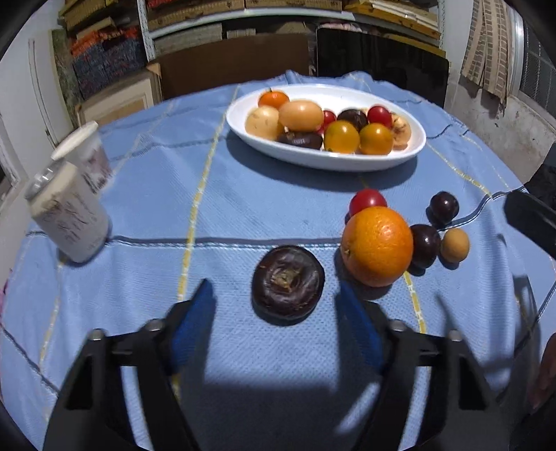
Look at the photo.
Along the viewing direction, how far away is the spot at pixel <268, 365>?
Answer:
10.2 cm
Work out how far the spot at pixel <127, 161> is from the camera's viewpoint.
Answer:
25.2 cm
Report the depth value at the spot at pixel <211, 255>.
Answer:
14.9 cm
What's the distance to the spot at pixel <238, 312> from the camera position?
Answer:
12.3 cm
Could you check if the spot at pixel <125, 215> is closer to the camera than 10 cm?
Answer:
no
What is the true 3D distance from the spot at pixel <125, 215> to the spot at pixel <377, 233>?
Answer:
22.0 cm
